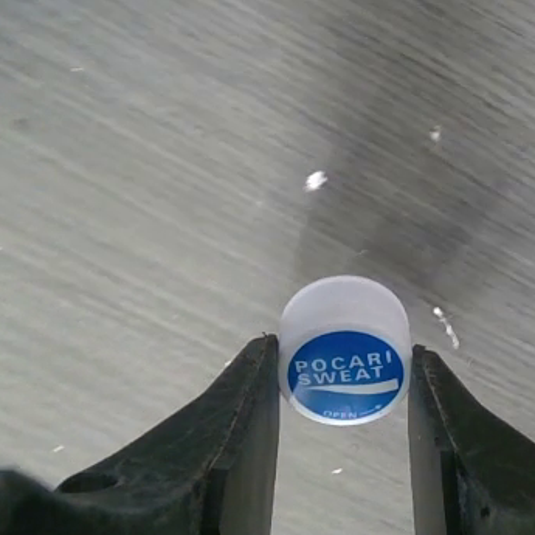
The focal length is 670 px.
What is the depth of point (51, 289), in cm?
18.3
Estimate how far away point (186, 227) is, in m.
0.166
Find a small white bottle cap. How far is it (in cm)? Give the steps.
Position in the image: (343, 332)
Edge pixels: (345, 276), (345, 425)
Size in pixels = 425 - 276 = 149 px
True size ≈ 3.1 cm
Distance = focal length * true size / size in pixels = 670 * 3.1 / 149 = 13.9 cm
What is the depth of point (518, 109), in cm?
13.9
